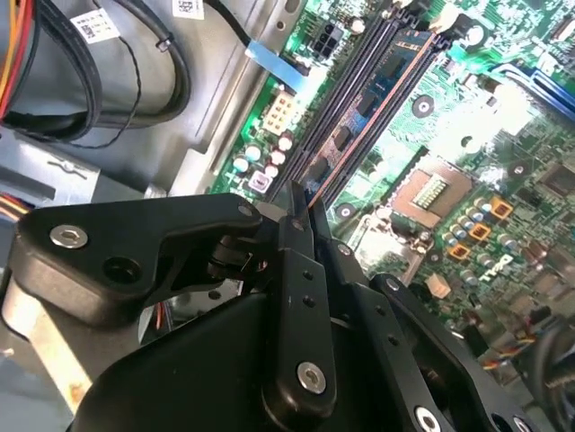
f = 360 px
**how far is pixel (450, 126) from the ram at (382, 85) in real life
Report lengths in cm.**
5 cm

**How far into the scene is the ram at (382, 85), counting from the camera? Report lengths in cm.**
18 cm

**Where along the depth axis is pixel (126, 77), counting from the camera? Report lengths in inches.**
8 in

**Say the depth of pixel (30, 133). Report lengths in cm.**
15 cm

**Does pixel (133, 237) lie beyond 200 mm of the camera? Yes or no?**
no

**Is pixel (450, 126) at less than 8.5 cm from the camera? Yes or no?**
no

